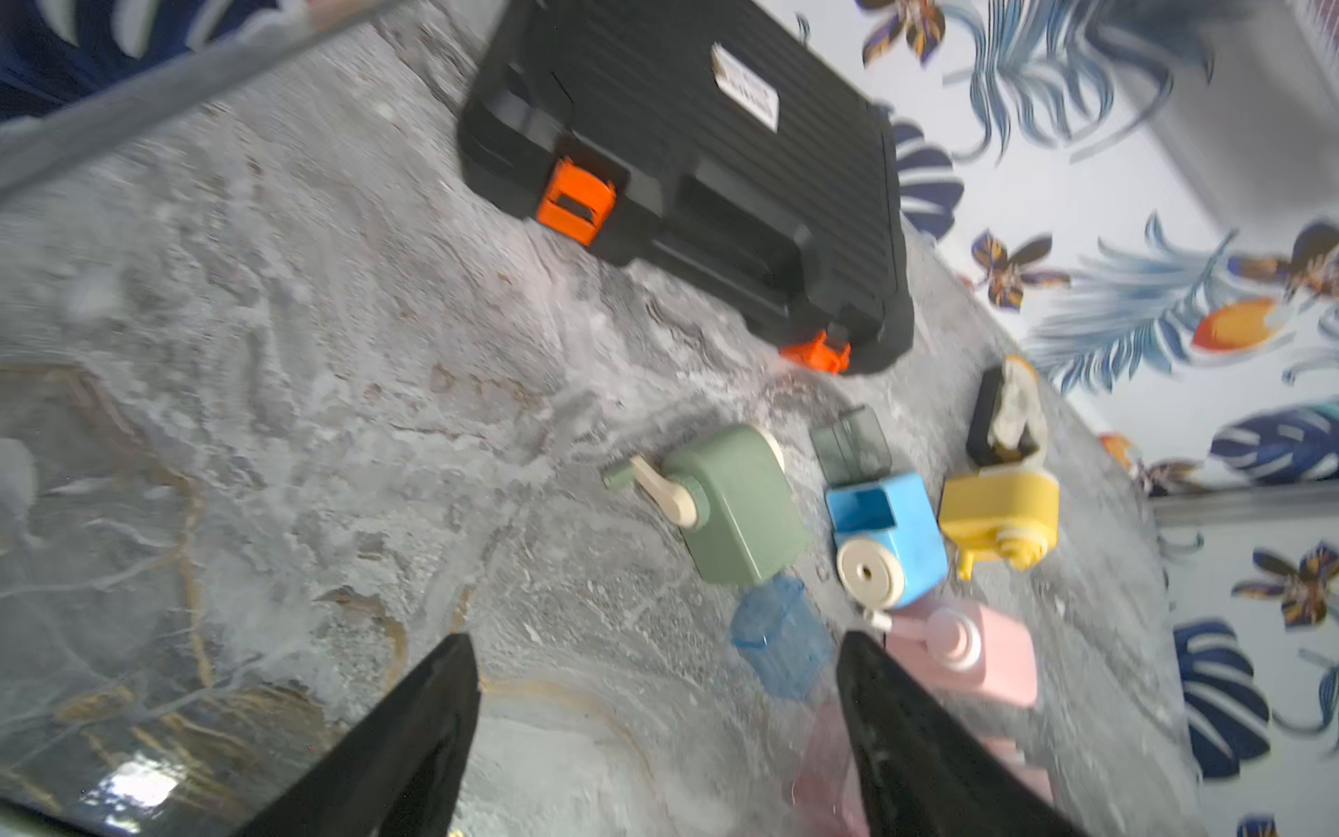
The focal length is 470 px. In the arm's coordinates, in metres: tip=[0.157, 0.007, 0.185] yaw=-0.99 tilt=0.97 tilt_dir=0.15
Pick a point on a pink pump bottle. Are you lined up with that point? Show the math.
Pink pump bottle: pixel (959, 646)
Going straight down, the gripper lands at: (476, 623)
Offset right in the image ≈ 0.298 m
Offset up in the image ≈ -0.020 m
Image right, in the arm's axes = (cos(yaw), sin(yaw)) = (cos(-0.99), sin(-0.99)) = (0.549, -0.836)
Image up, in the arm's axes = (-sin(yaw), cos(yaw)) = (0.836, 0.549)
Move = offset right × image right + offset up × image up = 0.298 × (0.549, -0.836) + (-0.020) × (0.836, 0.549) = (0.147, -0.260) m
Target = tip + move = (0.157, 0.007) + (0.147, -0.260) = (0.304, -0.253) m
Length of the move = √(0.147² + (-0.260)²) = 0.299 m
Lined up (within 0.02 m)? 0.299 ≥ 0.02, so no
